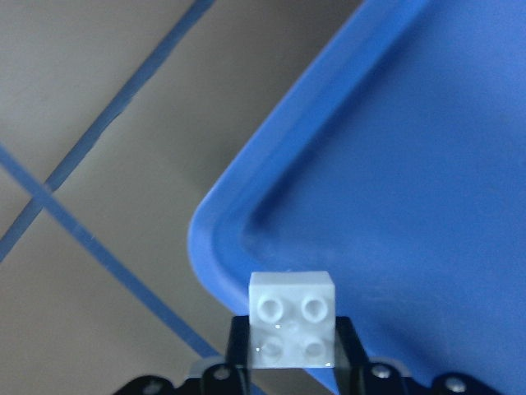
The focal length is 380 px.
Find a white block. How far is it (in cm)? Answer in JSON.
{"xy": [292, 313], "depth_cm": 14.5}
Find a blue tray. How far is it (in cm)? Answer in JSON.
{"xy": [380, 178], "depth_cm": 22.7}
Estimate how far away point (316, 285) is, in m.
0.146
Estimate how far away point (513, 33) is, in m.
0.214
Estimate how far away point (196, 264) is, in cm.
23.2
